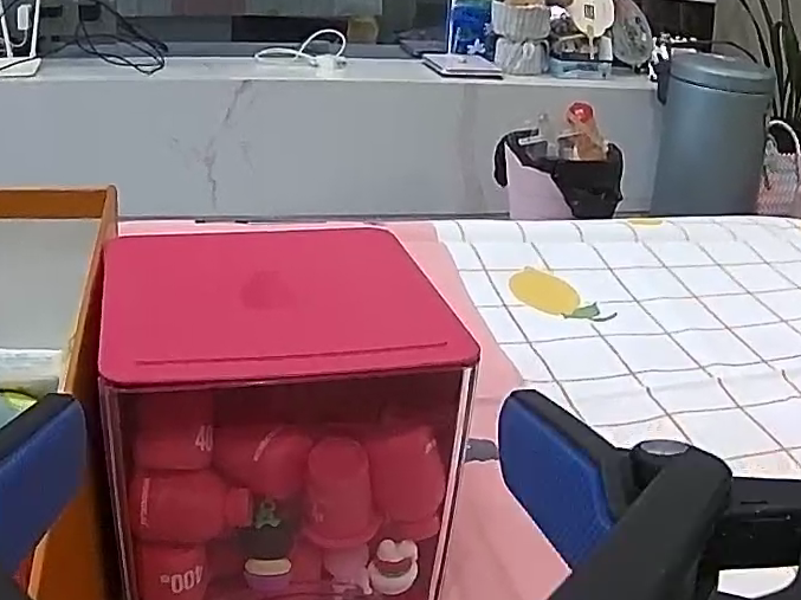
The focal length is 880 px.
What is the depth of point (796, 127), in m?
1.911
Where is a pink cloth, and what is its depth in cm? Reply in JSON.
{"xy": [499, 563], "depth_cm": 32.0}
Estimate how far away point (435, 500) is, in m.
0.260
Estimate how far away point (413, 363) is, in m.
0.244
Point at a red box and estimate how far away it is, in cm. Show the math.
Pixel: (289, 381)
Endpoints: (106, 443), (465, 431)
Size in the image = √((465 - 106)² + (443 - 431)²) = 359 px
Physical size ≈ 10.6 cm
Depth = focal length × physical size / size in the image = 880 × 10.6 / 359 = 26.0 cm
